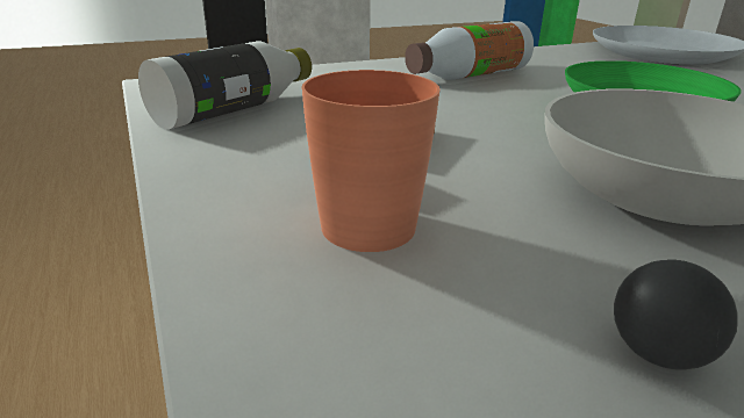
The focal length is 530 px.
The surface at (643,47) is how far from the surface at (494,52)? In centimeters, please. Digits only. 22.3
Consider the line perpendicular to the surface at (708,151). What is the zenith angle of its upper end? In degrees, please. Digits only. 41
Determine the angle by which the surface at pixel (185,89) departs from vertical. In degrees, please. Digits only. 16
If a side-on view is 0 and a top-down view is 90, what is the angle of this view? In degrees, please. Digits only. 28
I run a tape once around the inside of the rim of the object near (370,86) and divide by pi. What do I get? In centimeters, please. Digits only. 6.3
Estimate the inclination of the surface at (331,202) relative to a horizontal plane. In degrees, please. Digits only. 84
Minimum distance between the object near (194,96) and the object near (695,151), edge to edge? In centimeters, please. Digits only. 23.1
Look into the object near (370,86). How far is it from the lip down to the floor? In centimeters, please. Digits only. 7.0
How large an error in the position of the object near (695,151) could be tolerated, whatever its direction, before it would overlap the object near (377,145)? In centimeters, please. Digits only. 7.9
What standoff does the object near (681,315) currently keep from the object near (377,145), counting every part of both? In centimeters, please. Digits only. 9.9
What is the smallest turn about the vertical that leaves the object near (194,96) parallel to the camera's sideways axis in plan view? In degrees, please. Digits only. 50
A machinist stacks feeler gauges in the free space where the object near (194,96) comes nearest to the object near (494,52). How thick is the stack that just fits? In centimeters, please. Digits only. 10.5
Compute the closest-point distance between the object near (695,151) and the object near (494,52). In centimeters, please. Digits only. 19.2
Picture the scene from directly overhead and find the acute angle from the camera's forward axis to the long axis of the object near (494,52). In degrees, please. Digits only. 56
